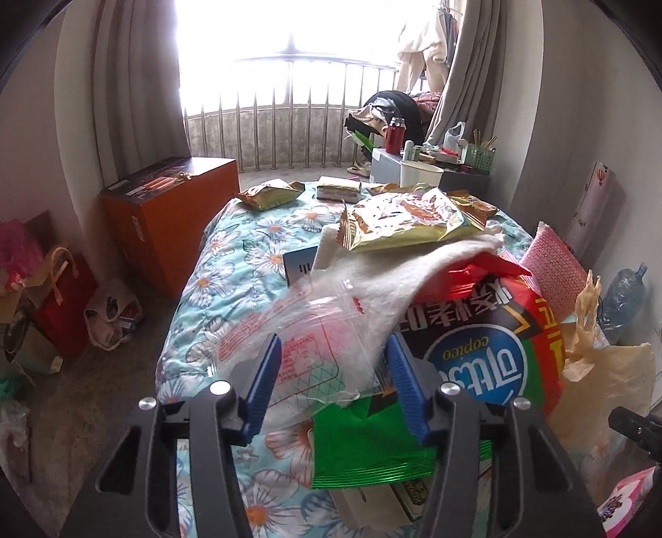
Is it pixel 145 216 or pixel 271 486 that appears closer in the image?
pixel 271 486

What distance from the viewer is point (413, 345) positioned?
12.8cm

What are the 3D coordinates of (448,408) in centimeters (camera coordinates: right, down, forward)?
(3.6, 4.0, 6.5)

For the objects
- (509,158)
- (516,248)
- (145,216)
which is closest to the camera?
(516,248)

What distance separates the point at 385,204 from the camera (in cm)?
19.7

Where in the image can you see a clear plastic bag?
(298, 331)

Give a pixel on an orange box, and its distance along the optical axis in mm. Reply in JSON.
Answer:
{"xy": [166, 215], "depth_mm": 671}

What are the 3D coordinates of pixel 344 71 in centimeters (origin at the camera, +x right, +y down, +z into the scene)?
(11.1, -171.9, 160.3)

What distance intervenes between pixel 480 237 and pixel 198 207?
0.874m

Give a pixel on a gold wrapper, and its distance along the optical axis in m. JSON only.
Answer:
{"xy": [406, 219], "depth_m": 0.173}

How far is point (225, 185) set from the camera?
86.0cm

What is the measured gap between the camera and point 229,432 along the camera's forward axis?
0.198ft

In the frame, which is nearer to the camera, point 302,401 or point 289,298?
point 302,401

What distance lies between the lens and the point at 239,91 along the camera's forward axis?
153.4 cm

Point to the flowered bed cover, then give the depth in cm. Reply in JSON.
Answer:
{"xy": [232, 265], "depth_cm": 27.1}

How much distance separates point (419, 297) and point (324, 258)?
0.271ft

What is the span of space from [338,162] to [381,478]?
7.904 feet

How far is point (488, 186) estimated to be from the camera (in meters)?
1.220

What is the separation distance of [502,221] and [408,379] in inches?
19.40

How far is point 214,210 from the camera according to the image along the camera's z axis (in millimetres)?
861

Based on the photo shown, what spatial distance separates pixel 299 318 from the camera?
0.453 feet
